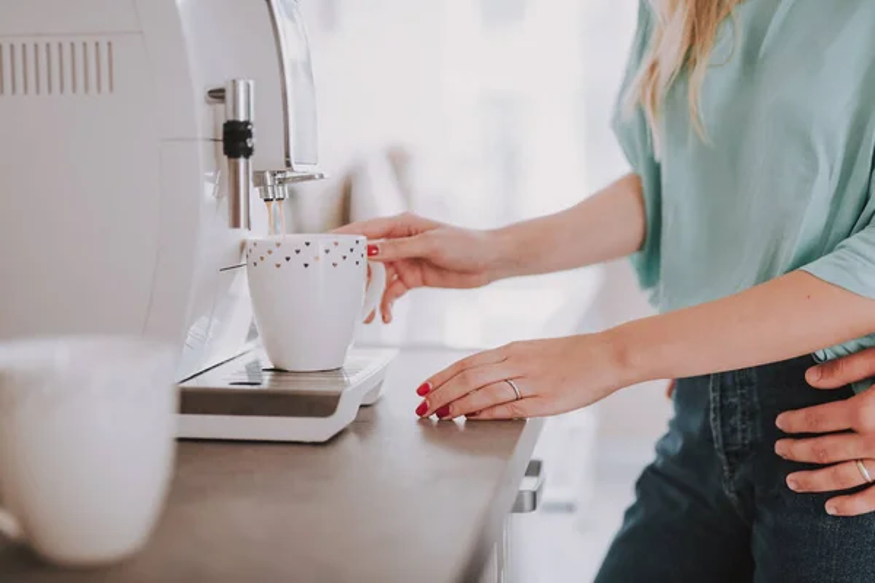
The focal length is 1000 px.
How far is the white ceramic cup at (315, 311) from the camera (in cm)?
89.4
